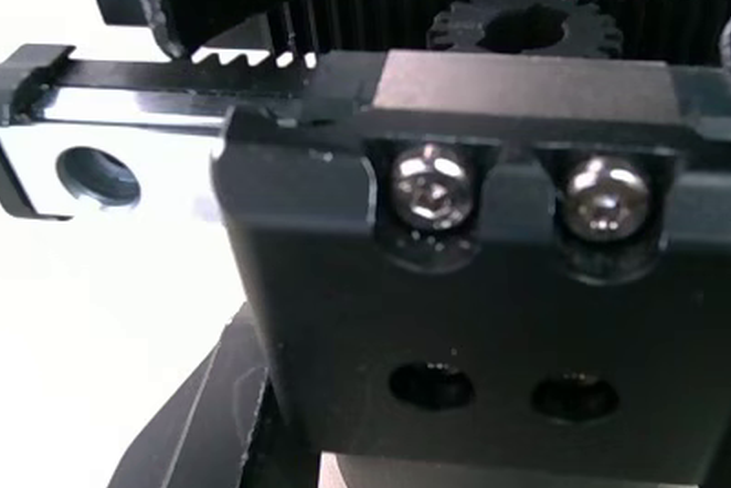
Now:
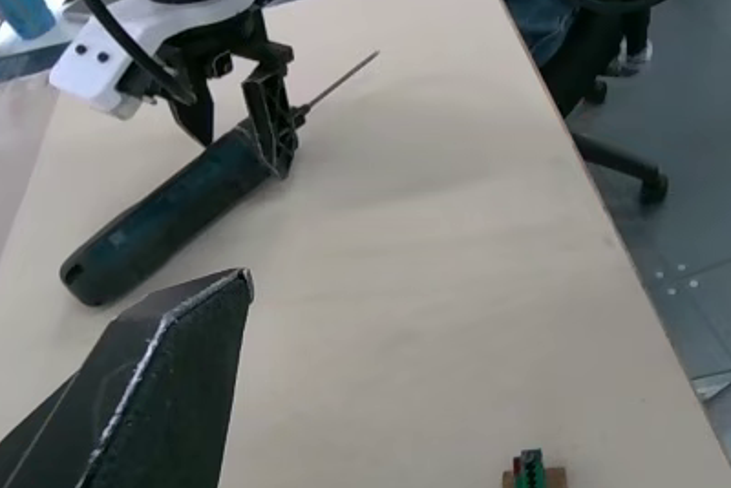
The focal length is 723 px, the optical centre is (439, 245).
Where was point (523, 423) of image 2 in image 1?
out of view
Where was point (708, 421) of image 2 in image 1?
out of view
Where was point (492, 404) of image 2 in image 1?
out of view
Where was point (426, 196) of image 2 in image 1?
out of view
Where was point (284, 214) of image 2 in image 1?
out of view
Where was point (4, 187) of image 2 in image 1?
out of view
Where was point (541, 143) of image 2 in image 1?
out of view
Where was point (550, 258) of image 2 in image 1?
out of view
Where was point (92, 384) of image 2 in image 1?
on the gripper
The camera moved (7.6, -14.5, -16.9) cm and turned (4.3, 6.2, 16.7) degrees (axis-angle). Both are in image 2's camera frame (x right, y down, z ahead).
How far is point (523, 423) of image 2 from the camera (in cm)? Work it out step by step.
In image 1: out of view, so can't triangulate
Depth ≈ 32.6 cm
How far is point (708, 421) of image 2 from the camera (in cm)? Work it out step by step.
In image 1: out of view, so can't triangulate
Depth ≈ 30.8 cm
